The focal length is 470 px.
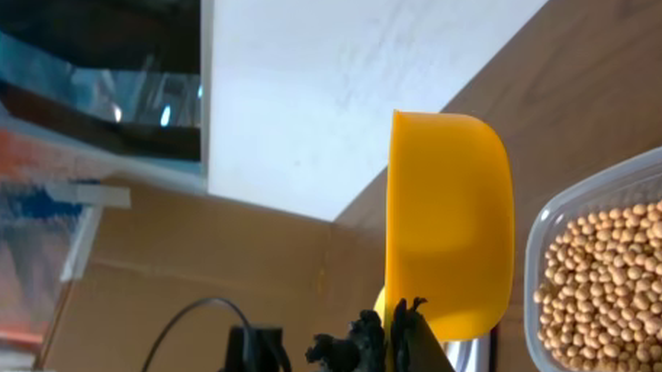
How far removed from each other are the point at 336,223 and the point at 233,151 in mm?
379

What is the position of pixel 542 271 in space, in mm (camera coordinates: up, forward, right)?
(-55, 294, 137)

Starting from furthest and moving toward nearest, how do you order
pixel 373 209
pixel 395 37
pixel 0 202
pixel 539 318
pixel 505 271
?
pixel 0 202
pixel 373 209
pixel 395 37
pixel 539 318
pixel 505 271

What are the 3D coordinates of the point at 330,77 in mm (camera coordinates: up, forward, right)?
(159, 696, 1)

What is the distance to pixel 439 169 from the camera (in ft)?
0.359

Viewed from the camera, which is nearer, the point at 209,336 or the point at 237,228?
the point at 209,336

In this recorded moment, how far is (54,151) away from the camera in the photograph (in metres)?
1.253

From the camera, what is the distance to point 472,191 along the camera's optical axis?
10.8 centimetres

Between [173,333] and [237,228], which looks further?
[237,228]

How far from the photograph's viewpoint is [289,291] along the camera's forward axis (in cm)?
125.4

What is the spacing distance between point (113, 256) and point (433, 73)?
0.936 meters

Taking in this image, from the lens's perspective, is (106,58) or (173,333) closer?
(106,58)

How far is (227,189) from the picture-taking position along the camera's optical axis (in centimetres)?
122.6

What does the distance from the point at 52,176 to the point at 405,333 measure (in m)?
1.348

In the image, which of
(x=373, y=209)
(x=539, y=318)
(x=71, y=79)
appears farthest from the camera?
(x=71, y=79)

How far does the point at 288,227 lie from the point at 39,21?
712 millimetres

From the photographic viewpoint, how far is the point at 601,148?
35.8 cm

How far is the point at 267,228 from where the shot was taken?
50.90 inches

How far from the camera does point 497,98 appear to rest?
55.2 cm

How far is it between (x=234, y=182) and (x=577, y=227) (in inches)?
38.16

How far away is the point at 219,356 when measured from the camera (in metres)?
1.165

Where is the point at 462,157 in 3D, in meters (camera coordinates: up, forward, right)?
(0.007, 0.111, 0.032)

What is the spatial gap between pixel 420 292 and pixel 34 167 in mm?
1359
